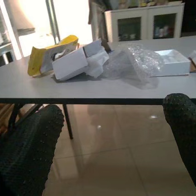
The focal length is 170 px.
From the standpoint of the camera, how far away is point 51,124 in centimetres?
8.3

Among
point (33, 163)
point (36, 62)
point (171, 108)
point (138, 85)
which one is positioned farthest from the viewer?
point (36, 62)

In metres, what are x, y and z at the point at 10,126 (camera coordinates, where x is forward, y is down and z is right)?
(0.621, 0.106, -0.326)

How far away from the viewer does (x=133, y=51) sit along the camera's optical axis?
37.0 centimetres

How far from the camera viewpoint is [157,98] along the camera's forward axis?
32.7 centimetres

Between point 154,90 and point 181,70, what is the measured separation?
0.355 feet

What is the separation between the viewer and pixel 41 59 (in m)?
0.501

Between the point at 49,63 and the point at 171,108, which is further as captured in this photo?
the point at 49,63

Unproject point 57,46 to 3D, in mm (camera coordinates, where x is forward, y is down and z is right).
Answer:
(503, -155, -122)

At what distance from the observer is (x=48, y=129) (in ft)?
0.259

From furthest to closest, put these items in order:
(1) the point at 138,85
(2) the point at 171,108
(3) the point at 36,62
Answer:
(3) the point at 36,62, (1) the point at 138,85, (2) the point at 171,108

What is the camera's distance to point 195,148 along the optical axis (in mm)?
68

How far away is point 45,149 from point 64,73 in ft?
1.230

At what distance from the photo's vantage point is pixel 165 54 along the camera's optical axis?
0.520m

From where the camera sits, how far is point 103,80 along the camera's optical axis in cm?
43.1

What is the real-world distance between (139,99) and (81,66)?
172mm

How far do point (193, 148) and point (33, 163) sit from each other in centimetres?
6.6

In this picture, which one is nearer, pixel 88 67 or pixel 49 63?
pixel 88 67

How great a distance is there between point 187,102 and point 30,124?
0.252ft

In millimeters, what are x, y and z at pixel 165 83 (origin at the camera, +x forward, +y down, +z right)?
(382, -32, 158)

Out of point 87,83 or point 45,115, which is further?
point 87,83

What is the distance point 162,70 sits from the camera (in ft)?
1.345
